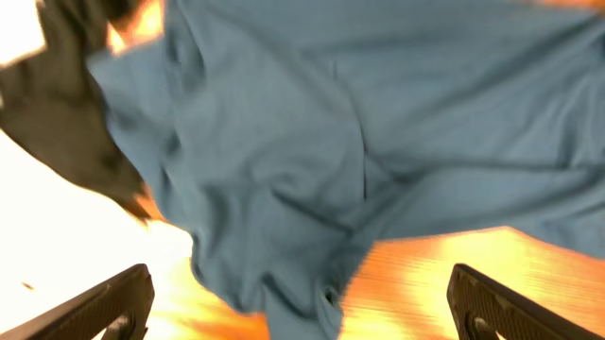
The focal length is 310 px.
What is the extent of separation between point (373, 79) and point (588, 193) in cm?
34.8

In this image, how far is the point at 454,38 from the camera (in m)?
0.366

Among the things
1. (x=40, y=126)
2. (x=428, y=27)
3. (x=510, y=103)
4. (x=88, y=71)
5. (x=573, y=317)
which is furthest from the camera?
(x=573, y=317)

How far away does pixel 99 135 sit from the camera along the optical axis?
279 mm

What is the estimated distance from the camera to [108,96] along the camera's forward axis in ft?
1.012

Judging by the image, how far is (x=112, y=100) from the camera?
31.0 centimetres

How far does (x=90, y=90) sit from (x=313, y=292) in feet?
1.069

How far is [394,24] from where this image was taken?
35.1 centimetres

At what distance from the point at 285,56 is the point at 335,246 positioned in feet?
0.748

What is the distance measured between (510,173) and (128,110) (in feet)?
1.540

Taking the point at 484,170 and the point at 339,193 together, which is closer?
the point at 339,193

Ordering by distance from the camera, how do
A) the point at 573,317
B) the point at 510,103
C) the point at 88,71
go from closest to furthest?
the point at 88,71 < the point at 510,103 < the point at 573,317

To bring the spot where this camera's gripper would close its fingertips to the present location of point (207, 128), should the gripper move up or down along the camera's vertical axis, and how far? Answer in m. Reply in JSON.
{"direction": "up", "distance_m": 0.079}

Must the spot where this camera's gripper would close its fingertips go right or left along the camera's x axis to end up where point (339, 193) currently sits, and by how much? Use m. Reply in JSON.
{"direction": "right", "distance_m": 0.045}

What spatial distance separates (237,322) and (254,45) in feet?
1.042

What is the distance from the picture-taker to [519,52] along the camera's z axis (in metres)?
0.384

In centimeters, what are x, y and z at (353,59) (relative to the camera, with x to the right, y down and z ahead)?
(5.7, -12.7, 34.8)

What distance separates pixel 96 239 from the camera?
0.304 metres

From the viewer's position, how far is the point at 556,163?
414mm

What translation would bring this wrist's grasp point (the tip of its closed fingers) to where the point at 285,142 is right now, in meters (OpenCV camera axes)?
(-0.018, -0.066, 0.251)

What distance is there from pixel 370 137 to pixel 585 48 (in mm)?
320

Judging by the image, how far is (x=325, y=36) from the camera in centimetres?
33.9

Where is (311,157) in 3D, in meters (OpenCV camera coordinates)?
(0.010, -0.015, 0.353)

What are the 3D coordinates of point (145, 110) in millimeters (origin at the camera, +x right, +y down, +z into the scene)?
(-164, -63, 317)

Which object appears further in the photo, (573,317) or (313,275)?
(573,317)

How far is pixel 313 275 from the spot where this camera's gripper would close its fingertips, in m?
0.290
